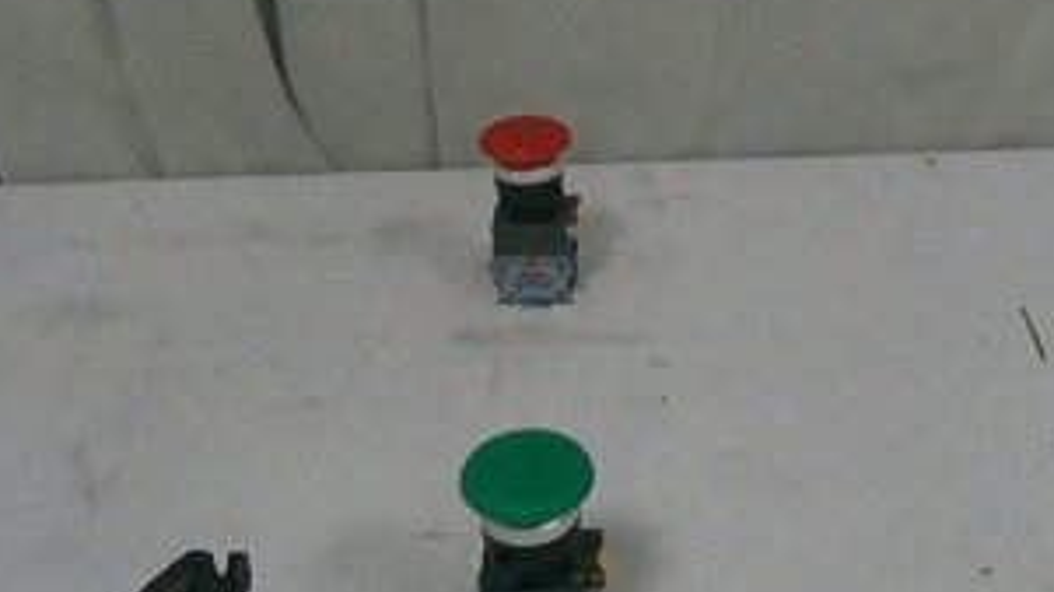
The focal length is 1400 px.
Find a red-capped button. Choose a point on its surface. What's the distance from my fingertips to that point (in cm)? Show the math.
Where the fingertips would meet: pixel (746, 557), depth ≈ 10.0 cm
Red-capped button: pixel (519, 141), depth ≈ 58.6 cm
Forward = object depth − fingertip depth = 58.6 − 10.0 = 48.6 cm
Right of the fingertips ≈ -5.7 cm
Down from the fingertips ≈ -6.5 cm
Distance = √(forward² + right² + down²) = √(48.6² + (-5.7)² + (-6.5)²) = 49.4 cm
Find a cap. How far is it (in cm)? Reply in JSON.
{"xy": [530, 481], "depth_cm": 40.2}
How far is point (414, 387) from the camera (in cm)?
56.5
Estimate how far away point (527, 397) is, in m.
0.558
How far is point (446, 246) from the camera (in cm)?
65.8
